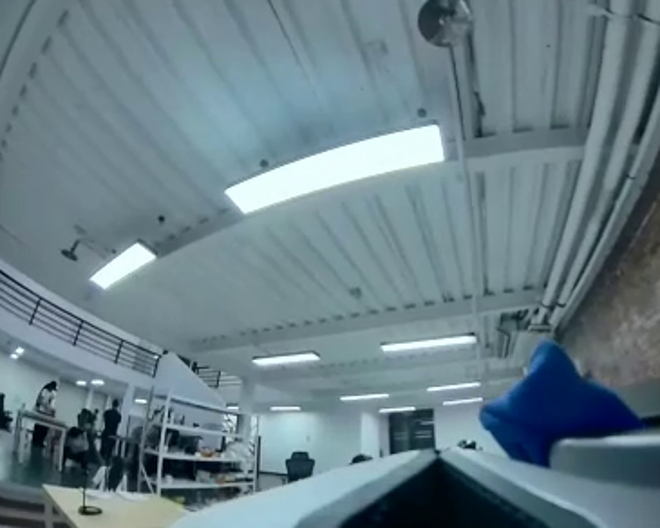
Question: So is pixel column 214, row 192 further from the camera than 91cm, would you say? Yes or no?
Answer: yes

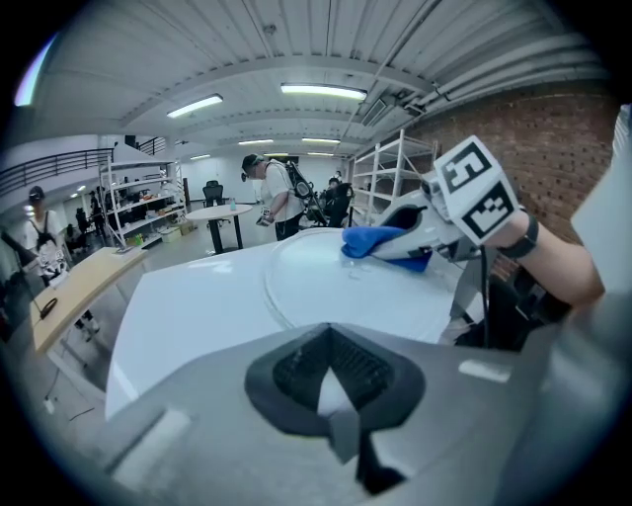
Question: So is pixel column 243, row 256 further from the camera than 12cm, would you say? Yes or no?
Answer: yes

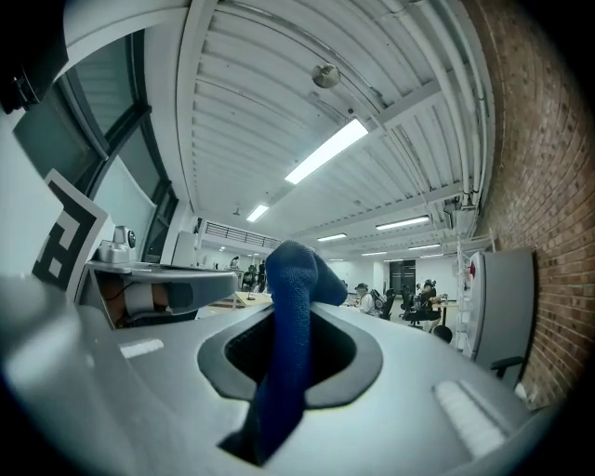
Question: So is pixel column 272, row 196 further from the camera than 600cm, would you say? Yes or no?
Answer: no

